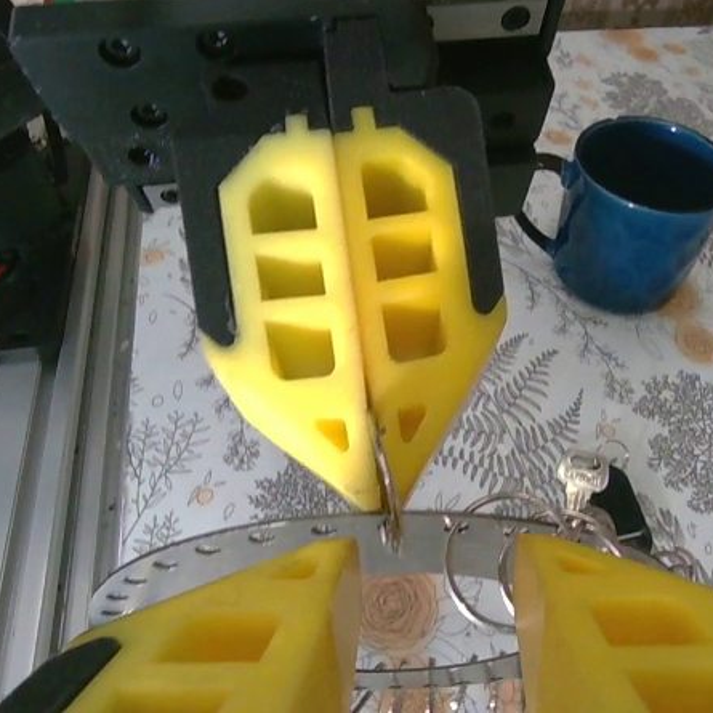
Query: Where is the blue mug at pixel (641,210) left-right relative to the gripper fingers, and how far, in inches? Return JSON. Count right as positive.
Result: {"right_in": 4.2}
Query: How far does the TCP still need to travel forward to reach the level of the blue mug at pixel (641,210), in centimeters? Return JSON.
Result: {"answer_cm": 23.9}
